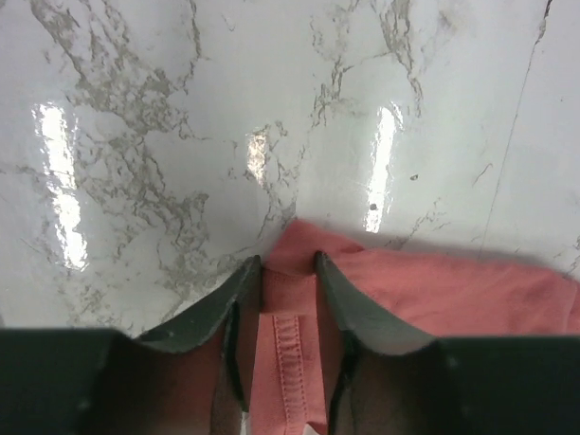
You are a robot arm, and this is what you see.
* **camera depth of pixel 409,296 (cm):** 17.7
* **pixel 516,322 depth from viewpoint (cm):** 21.1
* **pixel 447,136 distance from lens (cm):** 16.2
* **pixel 240,291 distance to camera (cm):** 10.3
* **camera range gap pixel 161,220 over pixel 229,382 (cm):** 6.0
* **pixel 69,269 camera distance (cm):** 12.8
